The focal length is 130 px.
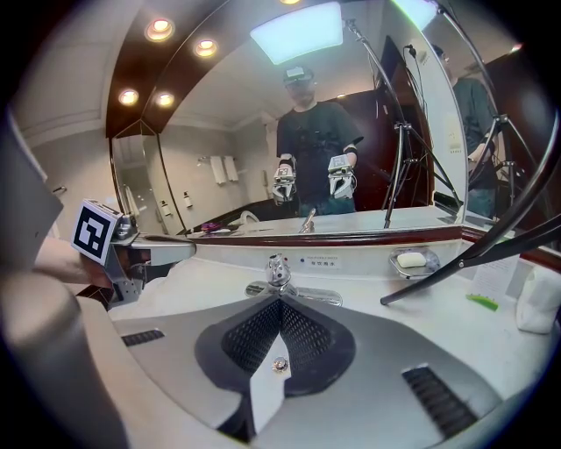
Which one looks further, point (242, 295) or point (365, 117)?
point (365, 117)

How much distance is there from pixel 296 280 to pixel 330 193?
622 mm

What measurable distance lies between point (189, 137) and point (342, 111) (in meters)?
1.672

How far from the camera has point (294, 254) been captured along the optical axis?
1.228 feet

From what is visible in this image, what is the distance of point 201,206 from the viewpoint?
141.7 centimetres

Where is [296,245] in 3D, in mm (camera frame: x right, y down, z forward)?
(40, 48, 353)

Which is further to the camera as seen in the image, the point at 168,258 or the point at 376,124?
the point at 376,124

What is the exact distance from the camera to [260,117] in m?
1.587

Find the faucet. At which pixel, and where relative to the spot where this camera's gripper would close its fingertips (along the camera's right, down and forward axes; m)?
(280, 274), offset (0.003, 0.049, 0.166)

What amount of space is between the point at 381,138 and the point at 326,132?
0.850 meters

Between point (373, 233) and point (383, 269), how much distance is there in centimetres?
10.2

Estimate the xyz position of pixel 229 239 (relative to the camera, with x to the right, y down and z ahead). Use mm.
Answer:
(-199, 48, 482)

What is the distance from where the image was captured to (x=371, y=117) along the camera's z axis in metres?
0.939

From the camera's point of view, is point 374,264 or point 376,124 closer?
point 374,264

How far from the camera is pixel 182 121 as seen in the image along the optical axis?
1.126 m

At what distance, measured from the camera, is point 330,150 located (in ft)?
2.307

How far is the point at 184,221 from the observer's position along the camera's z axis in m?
1.242

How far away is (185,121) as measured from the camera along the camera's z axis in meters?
1.153
